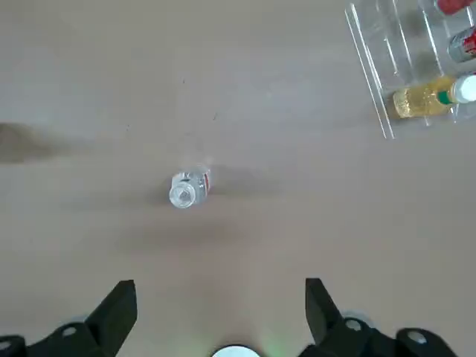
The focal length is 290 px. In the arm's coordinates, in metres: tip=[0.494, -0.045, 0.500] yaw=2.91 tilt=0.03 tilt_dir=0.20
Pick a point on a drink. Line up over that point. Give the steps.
Drink: pixel (186, 189)
Where the gripper would land: (241, 175)
Gap right in the image ≈ -0.085 m
Gap up in the image ≈ 0.002 m
Image right, in the arm's axes = (cos(yaw), sin(yaw)) = (cos(2.91), sin(2.91)) = (-0.973, 0.230)
Image up, in the arm's axes = (-sin(yaw), cos(yaw)) = (-0.230, -0.973)
Move = gap right × image right + gap up × image up = -0.085 × (-0.973, 0.230) + 0.002 × (-0.230, -0.973) = (0.082, -0.021) m
Target = tip + move = (0.494, -0.045) + (0.082, -0.021) = (0.576, -0.066) m
Distance to move = √(0.082² + (-0.021)²) = 0.085 m
Lined up to begin with (within 0.02 m)? 0.085 ≥ 0.02, so no
